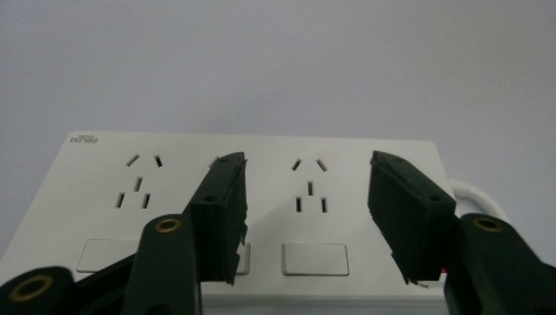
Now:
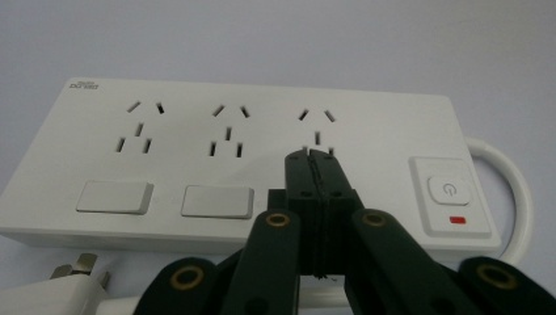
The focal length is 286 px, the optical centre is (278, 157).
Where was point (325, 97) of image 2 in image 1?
[317, 146]
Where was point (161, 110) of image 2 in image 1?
[160, 163]
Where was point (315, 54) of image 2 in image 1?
[306, 96]
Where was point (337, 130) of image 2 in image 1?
[329, 180]
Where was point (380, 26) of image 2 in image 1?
[368, 66]
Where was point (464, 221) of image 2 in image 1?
hidden
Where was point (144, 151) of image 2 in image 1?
[144, 206]
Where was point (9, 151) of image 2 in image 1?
[8, 203]
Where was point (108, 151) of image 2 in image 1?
[107, 207]
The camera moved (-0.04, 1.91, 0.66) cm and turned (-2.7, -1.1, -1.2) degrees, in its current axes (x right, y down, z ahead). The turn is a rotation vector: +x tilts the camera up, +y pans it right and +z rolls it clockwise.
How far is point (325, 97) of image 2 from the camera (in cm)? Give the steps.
Match in image 1: (317, 146)
Lens distortion: small
With the camera's turn undone = (317, 146) rotated by (2.7, 1.1, 1.2) degrees = (323, 133)
Shift in y = 133 - 97 = 36 px
Pixels from centre = 133 - 157 = -24 px
Depth = (focal length × move down - pixels from centre × move ahead) / shift = (286 × 1.91 - (-24) × 0.66) / 36 = (546.26 - (-15.84)) / 36 = 562.1 / 36 = 15.6 cm
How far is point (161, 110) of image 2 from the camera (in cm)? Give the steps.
Match in image 1: (160, 163)
Lens distortion: small
With the camera's turn undone = (160, 163) rotated by (2.7, 1.1, 1.2) degrees = (166, 147)
Shift in y = 147 - 110 = 37 px
Pixels from centre = 147 - 157 = -10 px
Depth = (focal length × move down - pixels from centre × move ahead) / shift = (286 × 1.91 - (-10) × 0.66) / 37 = (546.26 - (-6.6)) / 37 = 552.86 / 37 = 14.9 cm
